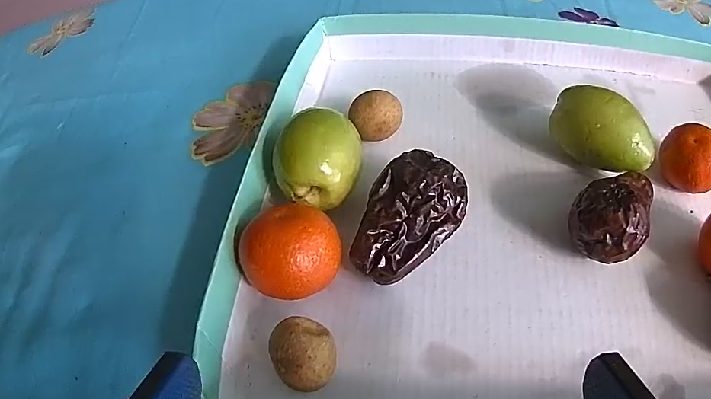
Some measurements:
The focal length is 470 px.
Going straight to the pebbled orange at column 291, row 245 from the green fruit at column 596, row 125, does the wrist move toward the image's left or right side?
Left
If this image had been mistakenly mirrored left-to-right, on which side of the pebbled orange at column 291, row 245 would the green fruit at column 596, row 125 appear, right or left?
Left
